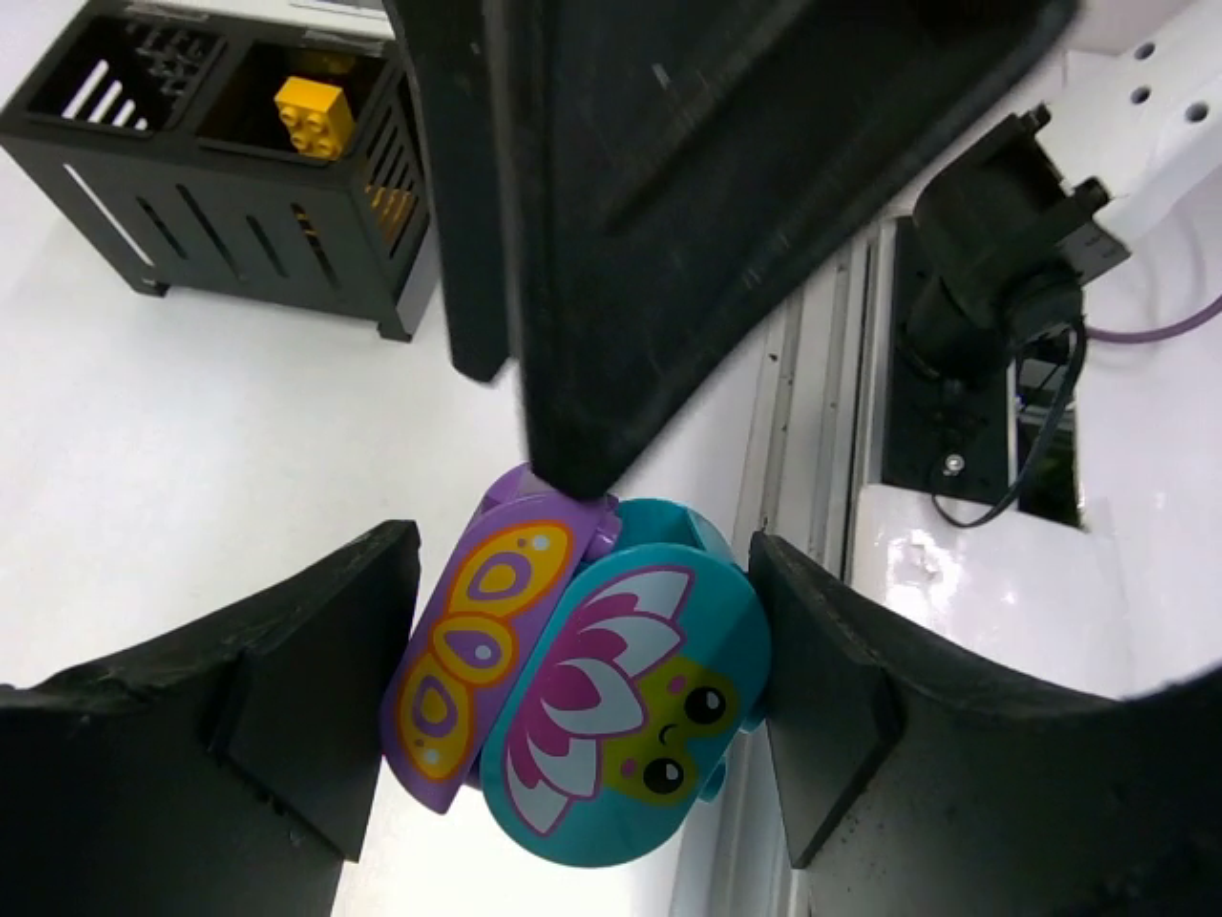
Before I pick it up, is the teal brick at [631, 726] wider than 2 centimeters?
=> Yes
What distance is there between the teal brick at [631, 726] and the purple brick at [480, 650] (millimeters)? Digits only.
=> 29
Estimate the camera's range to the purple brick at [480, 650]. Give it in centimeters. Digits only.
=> 12.7
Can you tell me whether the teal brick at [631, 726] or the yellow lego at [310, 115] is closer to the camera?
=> teal brick
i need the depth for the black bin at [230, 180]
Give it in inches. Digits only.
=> 14.2
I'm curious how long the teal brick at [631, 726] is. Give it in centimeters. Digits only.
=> 6.2
